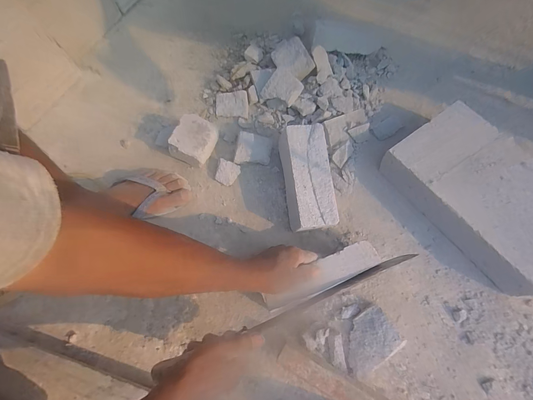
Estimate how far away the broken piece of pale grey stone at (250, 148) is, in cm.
58.5
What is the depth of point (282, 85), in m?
0.597
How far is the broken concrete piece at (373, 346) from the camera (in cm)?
46.1
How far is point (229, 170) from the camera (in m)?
0.570
